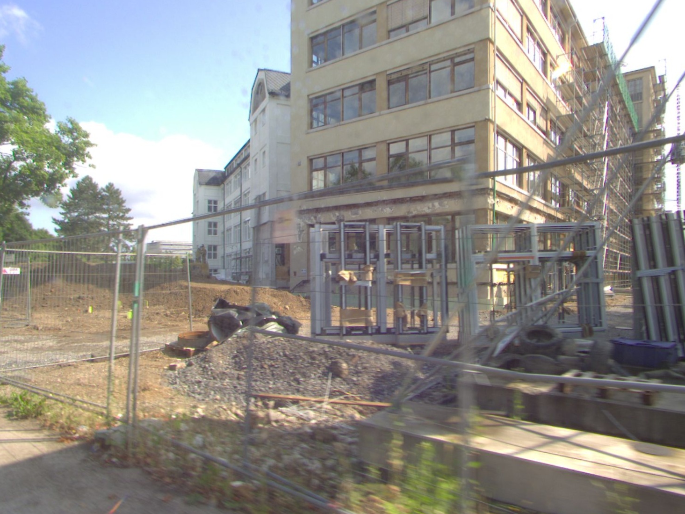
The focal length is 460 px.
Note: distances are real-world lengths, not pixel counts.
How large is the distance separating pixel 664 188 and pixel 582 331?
237 ft

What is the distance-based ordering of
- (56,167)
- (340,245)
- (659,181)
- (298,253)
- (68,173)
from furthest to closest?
(659,181) → (298,253) → (340,245) → (68,173) → (56,167)

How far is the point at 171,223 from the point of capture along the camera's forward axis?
12.9 ft

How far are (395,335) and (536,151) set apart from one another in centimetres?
608

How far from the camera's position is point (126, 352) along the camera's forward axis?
855 centimetres

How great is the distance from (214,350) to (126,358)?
82.1 inches

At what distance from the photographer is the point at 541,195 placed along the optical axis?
1267 inches

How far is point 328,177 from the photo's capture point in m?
37.8

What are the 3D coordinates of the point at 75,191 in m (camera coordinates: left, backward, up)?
(45.97, -78.13, 10.73)

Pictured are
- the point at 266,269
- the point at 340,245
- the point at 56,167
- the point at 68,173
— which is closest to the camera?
the point at 56,167

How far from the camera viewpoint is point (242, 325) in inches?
332

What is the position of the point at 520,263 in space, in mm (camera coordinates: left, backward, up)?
(-3486, -9083, -131)

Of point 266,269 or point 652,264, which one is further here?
point 266,269

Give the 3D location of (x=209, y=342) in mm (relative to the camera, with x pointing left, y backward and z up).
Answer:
(2544, -8639, -1555)

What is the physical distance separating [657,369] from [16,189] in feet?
75.0

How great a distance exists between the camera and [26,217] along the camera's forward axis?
25.2 m

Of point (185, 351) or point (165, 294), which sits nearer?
point (185, 351)

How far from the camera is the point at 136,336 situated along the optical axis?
12527mm

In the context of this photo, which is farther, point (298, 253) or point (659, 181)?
point (659, 181)

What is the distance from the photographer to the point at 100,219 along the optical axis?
76.5 m

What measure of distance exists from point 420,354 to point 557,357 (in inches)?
146

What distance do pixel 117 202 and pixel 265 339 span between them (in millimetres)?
81799

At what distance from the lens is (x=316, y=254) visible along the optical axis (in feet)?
31.6
